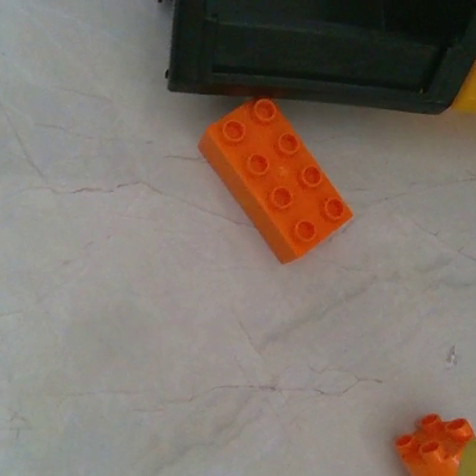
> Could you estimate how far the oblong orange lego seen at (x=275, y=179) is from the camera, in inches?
about 7.4 inches
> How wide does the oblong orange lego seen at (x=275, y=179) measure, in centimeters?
about 3.6 centimeters
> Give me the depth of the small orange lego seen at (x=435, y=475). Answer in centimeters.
about 18.4 centimeters
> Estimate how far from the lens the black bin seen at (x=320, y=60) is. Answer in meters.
about 0.179 meters
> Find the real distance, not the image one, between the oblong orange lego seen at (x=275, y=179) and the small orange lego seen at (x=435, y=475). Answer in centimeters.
about 13.4 centimeters
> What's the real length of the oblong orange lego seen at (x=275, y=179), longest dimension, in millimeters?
about 63 millimeters
